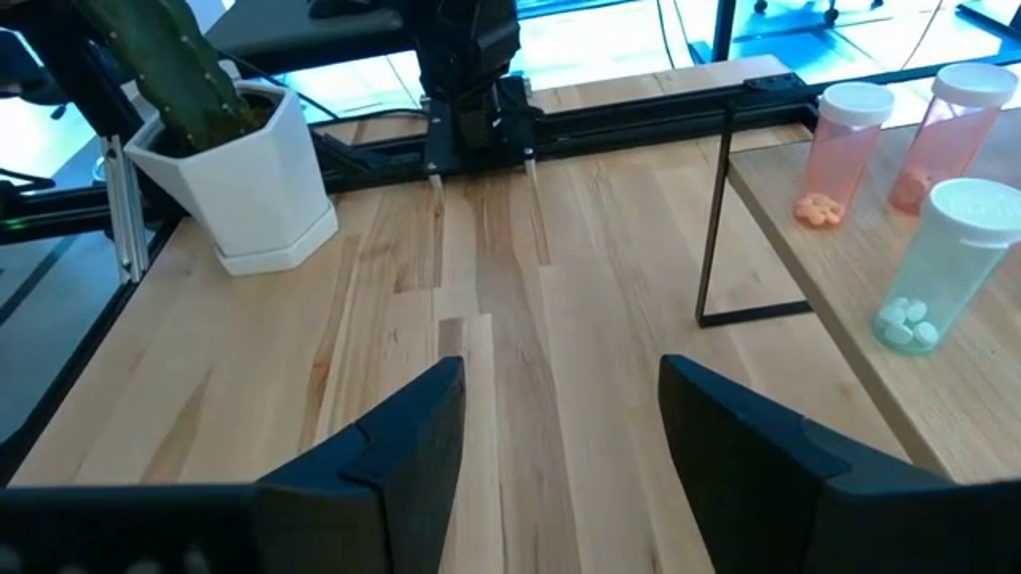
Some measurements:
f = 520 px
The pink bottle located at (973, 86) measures 2.6 centimetres across.
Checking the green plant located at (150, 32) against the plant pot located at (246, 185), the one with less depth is the green plant.
